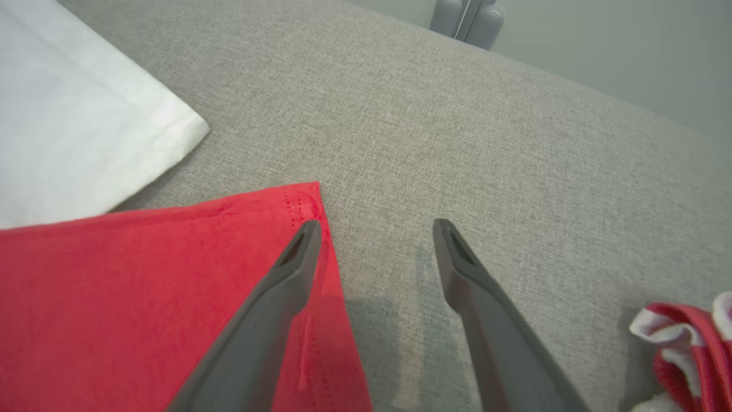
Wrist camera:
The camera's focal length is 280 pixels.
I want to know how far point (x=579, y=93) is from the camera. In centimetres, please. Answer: 20.0 centimetres
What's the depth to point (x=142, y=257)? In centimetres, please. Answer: 10.7 centimetres
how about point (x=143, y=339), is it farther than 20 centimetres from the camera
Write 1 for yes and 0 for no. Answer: 0
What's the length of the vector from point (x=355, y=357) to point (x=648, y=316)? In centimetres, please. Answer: 13.2 centimetres
